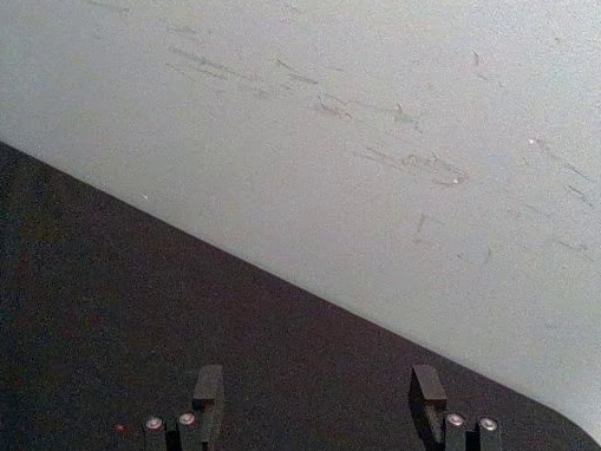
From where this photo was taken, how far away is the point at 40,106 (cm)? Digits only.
46.8
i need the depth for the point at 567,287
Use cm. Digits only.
39.2
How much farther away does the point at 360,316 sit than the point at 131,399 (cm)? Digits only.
17.1
